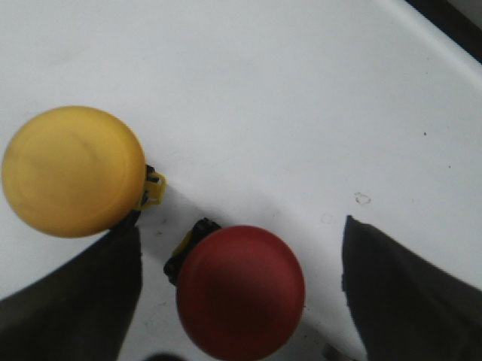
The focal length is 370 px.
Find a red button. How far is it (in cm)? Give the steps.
Location: (242, 292)
Edge pixels: (195, 343), (276, 236)
Size in pixels = √((276 - 195)² + (343 - 236)²) = 134 px
Real size ≈ 3.9 cm
Distance from the camera = focal length × real size / size in pixels = 370 × 3.9 / 134 = 10.8 cm
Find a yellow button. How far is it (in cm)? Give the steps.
Location: (73, 171)
Edge pixels: (43, 112), (107, 229)
Size in pixels = √((107 - 43)² + (229 - 112)²) = 133 px
Real size ≈ 3.9 cm
Distance from the camera = focal length × real size / size in pixels = 370 × 3.9 / 133 = 10.8 cm
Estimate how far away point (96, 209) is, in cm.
10.6
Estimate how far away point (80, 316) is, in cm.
8.3
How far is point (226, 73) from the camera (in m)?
0.199
